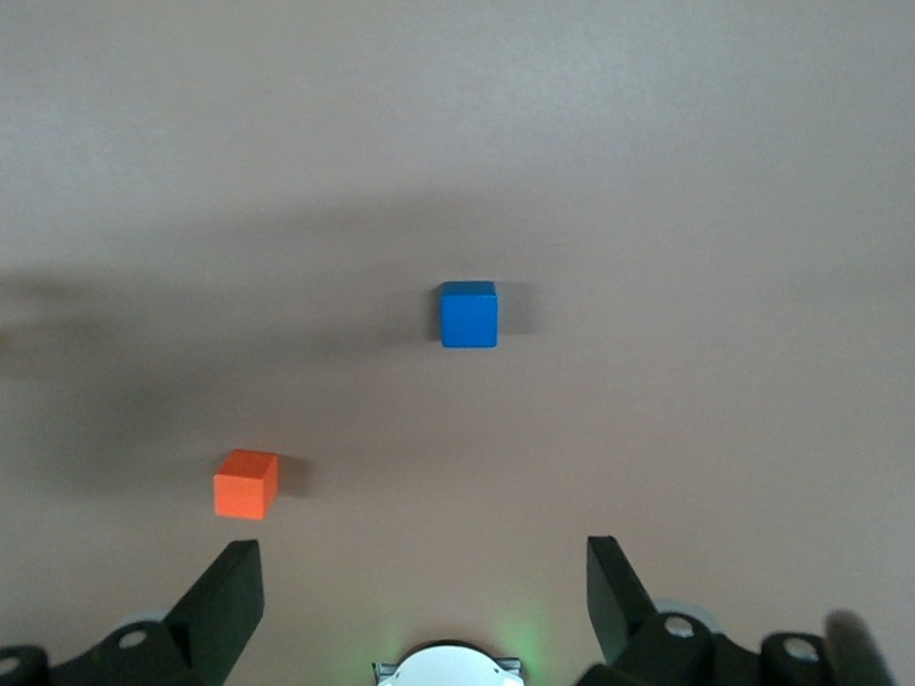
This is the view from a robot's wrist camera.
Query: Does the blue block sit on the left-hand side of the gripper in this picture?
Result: no
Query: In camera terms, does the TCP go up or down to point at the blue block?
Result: In my own camera frame, to point at the blue block I have to go up.
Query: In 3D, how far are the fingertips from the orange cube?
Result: Right now, the orange cube is 44.9 cm from the gripper tips.
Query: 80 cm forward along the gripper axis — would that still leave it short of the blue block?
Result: no
